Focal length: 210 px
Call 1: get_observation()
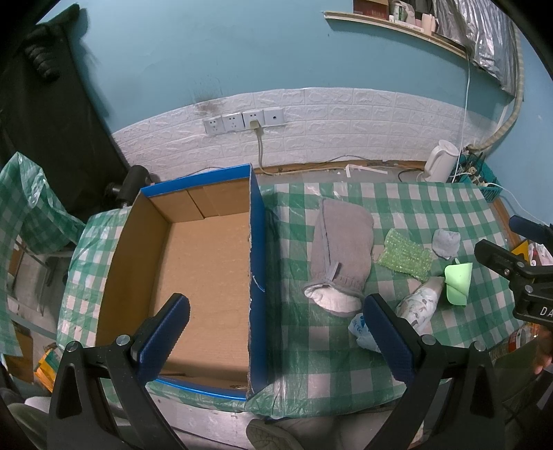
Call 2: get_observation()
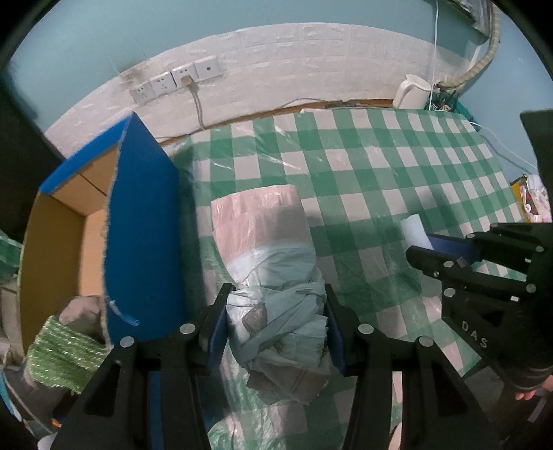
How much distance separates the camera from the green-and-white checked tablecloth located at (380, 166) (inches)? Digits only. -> 9.9
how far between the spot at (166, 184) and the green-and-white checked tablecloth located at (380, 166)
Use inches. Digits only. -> 10.5
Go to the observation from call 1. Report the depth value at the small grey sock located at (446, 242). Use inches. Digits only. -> 10.8
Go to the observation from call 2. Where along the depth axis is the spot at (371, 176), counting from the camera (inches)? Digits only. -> 9.7
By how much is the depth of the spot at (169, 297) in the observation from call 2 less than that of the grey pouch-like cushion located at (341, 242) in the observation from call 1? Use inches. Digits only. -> 6.2
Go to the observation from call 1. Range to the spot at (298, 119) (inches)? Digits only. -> 30.5
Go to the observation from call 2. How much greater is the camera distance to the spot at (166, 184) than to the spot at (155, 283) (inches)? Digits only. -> 2.5
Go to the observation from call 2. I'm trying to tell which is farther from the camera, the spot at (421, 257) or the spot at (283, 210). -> spot at (421, 257)
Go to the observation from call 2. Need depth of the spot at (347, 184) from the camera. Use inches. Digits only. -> 9.5
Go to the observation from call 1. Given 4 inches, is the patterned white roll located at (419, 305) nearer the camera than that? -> No
